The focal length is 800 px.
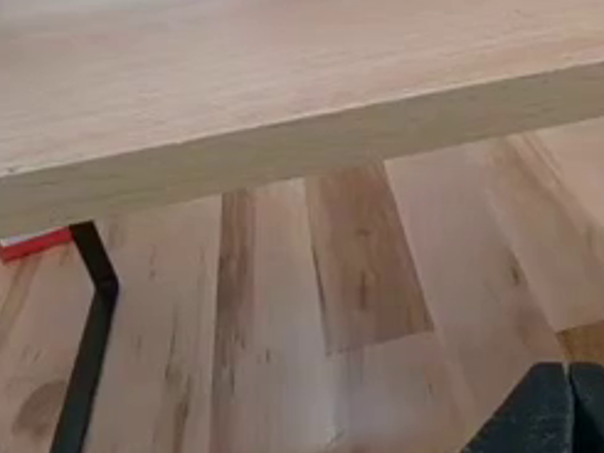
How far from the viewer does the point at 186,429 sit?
307mm

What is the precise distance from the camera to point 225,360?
33.6cm

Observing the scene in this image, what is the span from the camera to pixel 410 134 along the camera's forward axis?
15.1cm

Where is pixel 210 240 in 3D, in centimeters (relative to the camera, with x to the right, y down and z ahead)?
(-4.2, 0.7, 41.8)

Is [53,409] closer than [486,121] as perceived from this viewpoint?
No

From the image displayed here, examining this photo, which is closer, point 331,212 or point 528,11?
point 528,11

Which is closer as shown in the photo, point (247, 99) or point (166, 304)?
point (247, 99)

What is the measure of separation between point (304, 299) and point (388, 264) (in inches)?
1.62

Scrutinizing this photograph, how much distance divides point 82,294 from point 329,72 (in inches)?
10.47

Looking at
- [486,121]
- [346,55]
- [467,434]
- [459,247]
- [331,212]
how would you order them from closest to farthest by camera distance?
[486,121]
[346,55]
[467,434]
[459,247]
[331,212]

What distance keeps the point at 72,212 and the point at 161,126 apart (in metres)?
0.022

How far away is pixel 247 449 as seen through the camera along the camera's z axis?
11.45 inches

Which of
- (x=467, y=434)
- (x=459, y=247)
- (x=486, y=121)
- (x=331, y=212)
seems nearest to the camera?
(x=486, y=121)

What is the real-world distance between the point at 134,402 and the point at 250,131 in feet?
0.666

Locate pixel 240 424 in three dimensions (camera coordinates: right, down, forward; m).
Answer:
(-0.021, 0.072, 0.302)

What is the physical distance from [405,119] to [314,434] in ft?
0.550

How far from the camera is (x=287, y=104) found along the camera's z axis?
0.156 metres

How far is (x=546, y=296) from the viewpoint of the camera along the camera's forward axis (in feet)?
1.045

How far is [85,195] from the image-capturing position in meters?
0.156

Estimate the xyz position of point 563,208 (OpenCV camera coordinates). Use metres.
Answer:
(0.125, -0.009, 0.370)

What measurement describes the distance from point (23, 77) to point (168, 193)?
0.207 feet

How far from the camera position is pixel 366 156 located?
0.152m

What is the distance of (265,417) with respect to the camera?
302 mm
